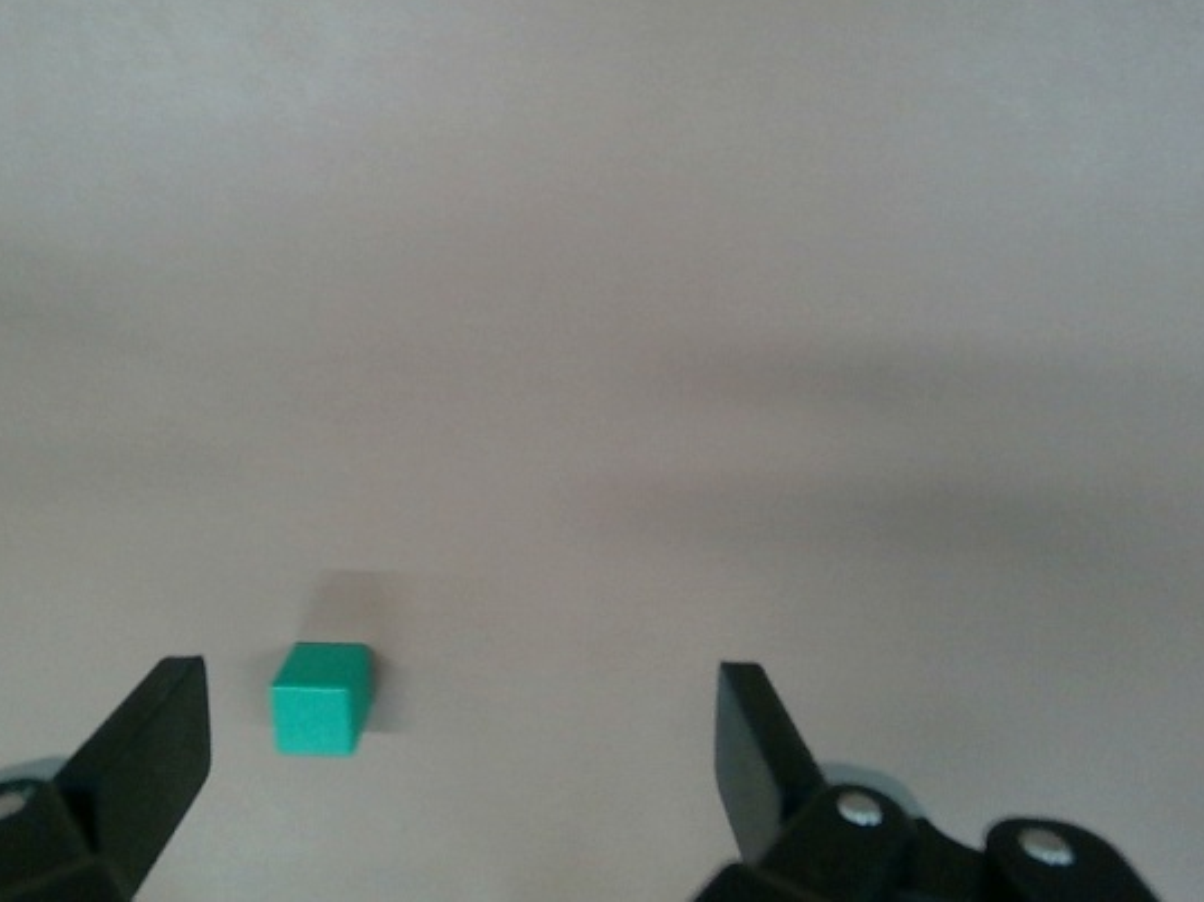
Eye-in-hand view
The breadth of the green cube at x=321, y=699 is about 6.7 cm.
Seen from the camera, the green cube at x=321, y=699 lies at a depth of 52.4 cm.
